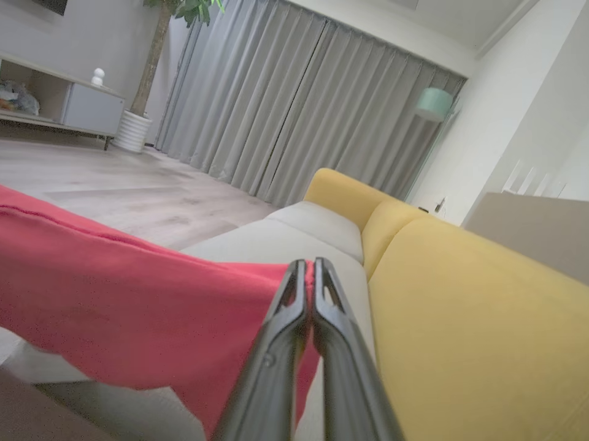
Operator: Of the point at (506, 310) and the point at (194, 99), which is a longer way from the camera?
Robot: The point at (194, 99)
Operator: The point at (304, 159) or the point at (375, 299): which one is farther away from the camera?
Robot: The point at (304, 159)
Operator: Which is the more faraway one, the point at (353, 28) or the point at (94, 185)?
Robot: The point at (353, 28)
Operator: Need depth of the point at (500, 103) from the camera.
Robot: 1.76 m
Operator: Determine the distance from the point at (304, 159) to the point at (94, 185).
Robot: 2.17 m
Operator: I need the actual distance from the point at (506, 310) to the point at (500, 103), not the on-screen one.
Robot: 1.83 m
